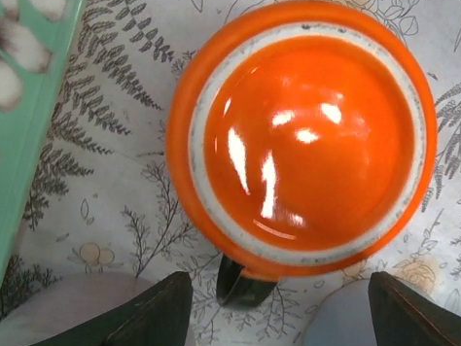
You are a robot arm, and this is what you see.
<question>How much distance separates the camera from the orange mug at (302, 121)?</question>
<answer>12.0 centimeters</answer>
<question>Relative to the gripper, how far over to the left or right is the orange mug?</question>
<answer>right 0.6 centimeters</answer>
